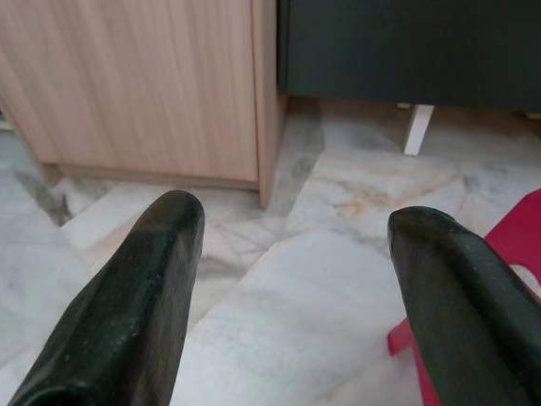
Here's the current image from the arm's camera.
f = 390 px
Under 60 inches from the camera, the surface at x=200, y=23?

Yes.

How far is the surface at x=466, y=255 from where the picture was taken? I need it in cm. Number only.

7.2

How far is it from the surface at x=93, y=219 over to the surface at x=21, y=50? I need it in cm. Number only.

37.9

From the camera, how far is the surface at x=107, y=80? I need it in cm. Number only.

71.3

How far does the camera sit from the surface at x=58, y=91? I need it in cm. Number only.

74.9

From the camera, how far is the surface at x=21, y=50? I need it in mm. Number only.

692

